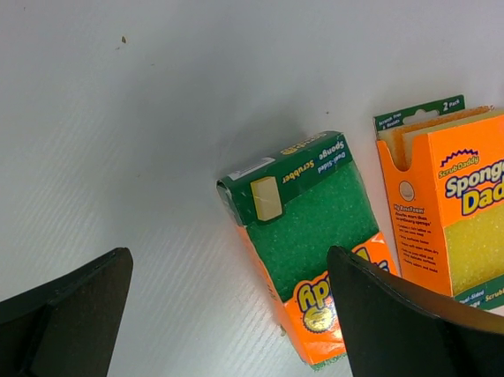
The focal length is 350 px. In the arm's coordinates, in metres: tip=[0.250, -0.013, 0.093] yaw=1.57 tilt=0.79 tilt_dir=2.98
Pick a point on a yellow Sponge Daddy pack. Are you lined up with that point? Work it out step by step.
Yellow Sponge Daddy pack: pixel (442, 158)
Spot straight below the gripper: (209, 230)
Gap right in the picture ≈ 0.127 m
Gap up in the picture ≈ 0.045 m
Picture right, in the arm's axes = (cos(yaw), sin(yaw)) = (cos(1.57), sin(1.57)) = (0.001, 1.000)
Picture up, in the arm's axes = (-sin(yaw), cos(yaw)) = (-1.000, 0.001)
Move = gap right × picture right + gap up × picture up = 0.127 × (0.001, 1.000) + 0.045 × (-1.000, 0.001) = (-0.045, 0.127) m
New position = tip + move = (0.250, -0.013) + (-0.045, 0.127) = (0.205, 0.114) m
Distance to move = √((-0.045)² + 0.127²) = 0.135 m
Lined up (within 0.02 m)? 0.135 ≥ 0.02, so no
